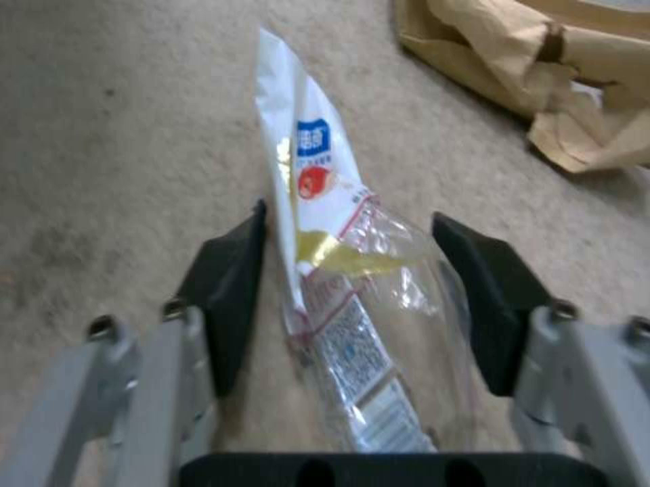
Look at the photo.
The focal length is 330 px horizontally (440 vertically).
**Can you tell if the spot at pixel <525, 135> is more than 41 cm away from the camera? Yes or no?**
no

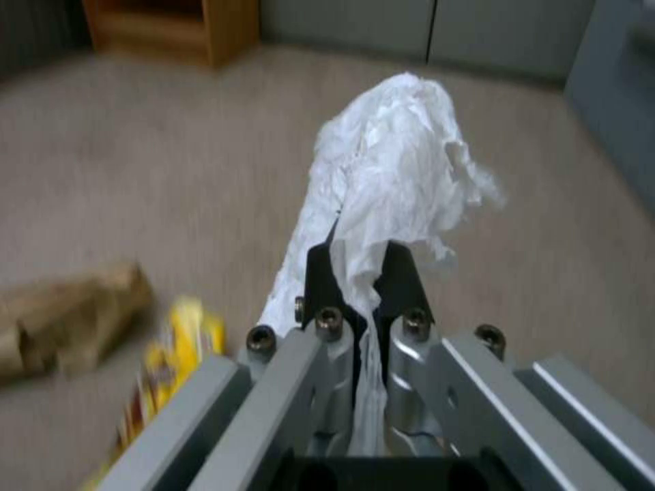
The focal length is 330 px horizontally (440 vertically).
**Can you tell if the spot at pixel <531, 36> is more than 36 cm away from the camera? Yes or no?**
yes

